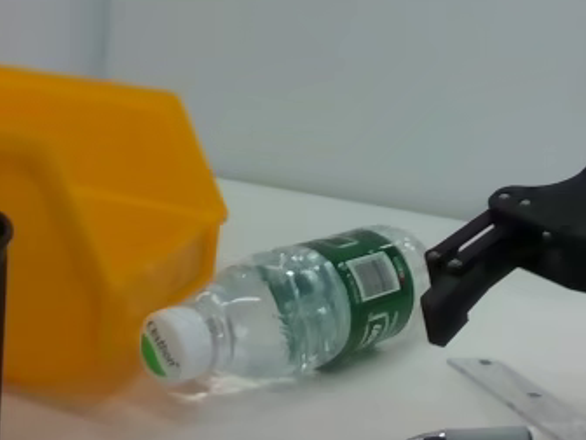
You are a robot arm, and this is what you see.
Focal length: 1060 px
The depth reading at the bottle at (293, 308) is 49 cm.
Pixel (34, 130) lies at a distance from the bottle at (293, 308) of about 19 cm.
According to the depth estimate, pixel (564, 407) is 53 cm from the camera.
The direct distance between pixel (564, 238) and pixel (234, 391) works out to 17 cm.
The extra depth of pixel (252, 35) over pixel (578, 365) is 27 cm.
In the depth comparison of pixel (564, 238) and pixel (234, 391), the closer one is pixel (564, 238).
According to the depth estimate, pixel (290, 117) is 87 cm from the camera.
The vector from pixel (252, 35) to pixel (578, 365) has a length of 40 cm.
